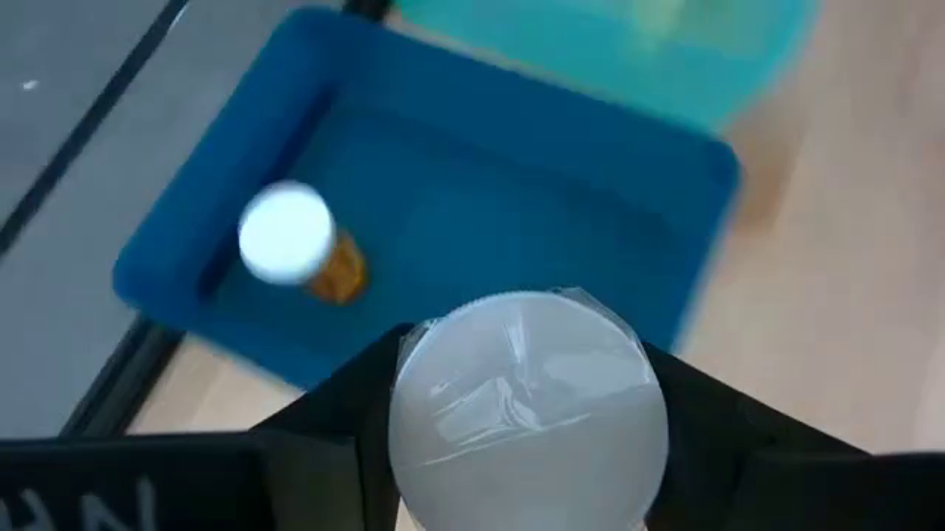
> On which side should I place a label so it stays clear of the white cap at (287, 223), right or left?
right
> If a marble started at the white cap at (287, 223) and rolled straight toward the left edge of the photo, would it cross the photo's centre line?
no
